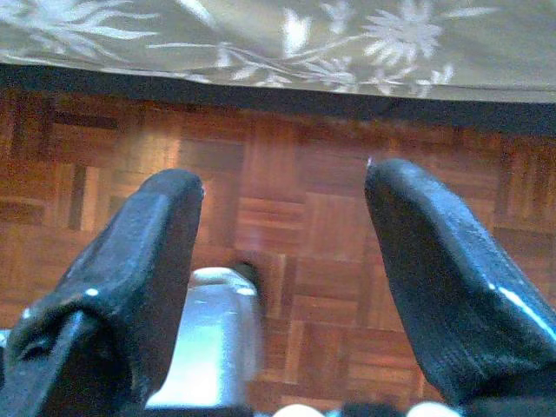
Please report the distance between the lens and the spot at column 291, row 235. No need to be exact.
0.69m
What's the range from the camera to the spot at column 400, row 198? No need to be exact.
0.08m
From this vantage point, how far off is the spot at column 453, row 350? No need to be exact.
0.06m
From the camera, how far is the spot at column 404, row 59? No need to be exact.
0.40m
